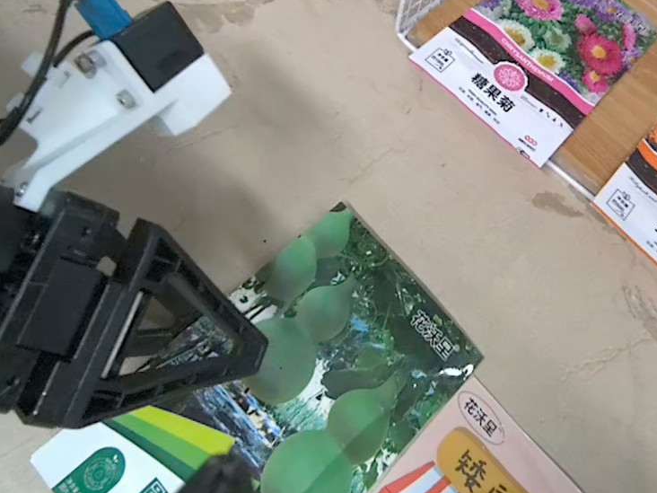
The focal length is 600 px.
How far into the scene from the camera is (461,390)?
0.328 meters

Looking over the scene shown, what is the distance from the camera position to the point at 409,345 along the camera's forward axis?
1.105ft

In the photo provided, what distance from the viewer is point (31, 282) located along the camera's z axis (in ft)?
0.713

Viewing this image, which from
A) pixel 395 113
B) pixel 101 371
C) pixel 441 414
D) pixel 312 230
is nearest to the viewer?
pixel 101 371

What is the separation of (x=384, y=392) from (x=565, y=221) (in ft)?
0.494

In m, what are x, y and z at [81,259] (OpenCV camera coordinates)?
(-0.078, 0.001, 0.226)

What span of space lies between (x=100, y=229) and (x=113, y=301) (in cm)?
2.3

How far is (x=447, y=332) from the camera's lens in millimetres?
339

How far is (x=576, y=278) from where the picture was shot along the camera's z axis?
1.158ft

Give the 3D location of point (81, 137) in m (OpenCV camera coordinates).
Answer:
(-0.088, -0.039, 0.245)

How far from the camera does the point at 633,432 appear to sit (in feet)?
1.051

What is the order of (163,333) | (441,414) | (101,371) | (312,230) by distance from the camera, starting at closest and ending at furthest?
(101,371) → (163,333) → (441,414) → (312,230)

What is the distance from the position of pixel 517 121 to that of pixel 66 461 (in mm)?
290

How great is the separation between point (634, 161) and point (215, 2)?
30.3cm

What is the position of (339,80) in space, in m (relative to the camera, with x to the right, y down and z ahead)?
(0.009, -0.104, 0.403)

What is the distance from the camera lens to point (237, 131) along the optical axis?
386 millimetres

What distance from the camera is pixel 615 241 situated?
0.362 metres

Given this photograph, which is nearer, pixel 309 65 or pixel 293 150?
pixel 293 150

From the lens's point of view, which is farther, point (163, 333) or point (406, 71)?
point (406, 71)

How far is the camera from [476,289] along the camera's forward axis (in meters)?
0.350

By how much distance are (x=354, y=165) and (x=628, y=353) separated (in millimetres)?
194

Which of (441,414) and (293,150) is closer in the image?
(441,414)

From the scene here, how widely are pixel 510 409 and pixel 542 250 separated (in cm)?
9.1
